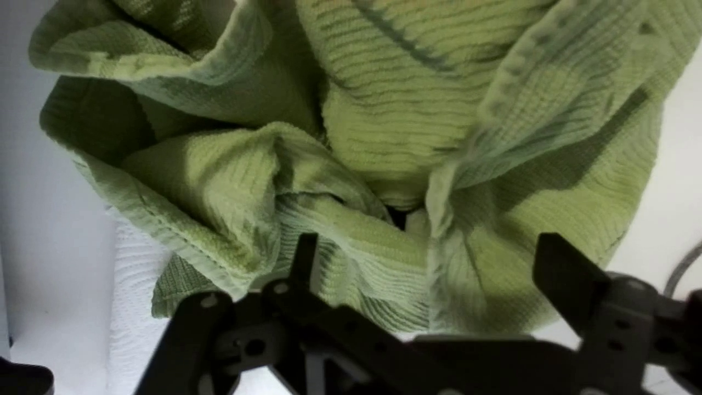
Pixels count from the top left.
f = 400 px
The spot at pixel column 198, row 215 is at a depth of 16.4 centimeters.
The estimated depth of the spot at pixel column 643, row 60 from the camera is 13.3 centimeters.
Of the spot at pixel column 41, row 253 and the spot at pixel column 556, row 223, the more distant from the viewpoint is the spot at pixel column 41, row 253.
Of the spot at pixel column 12, row 230 and the spot at pixel column 599, row 115, the one nearer the lens is the spot at pixel column 599, row 115.
